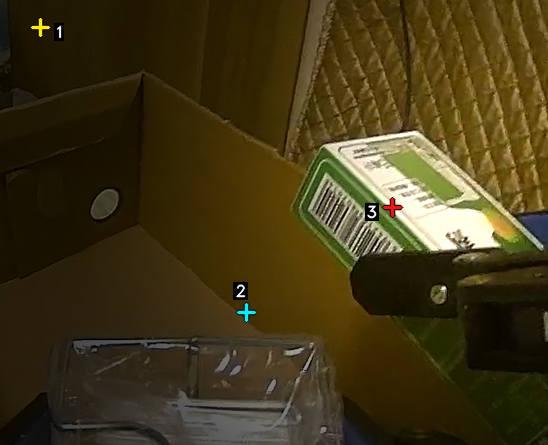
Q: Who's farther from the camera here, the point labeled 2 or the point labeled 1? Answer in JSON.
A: {"estimate": "point labeled 1"}
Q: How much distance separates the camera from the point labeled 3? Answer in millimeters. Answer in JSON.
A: {"estimate_mm": 185}
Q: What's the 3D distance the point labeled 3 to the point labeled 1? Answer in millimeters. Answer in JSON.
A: {"estimate_mm": 563}
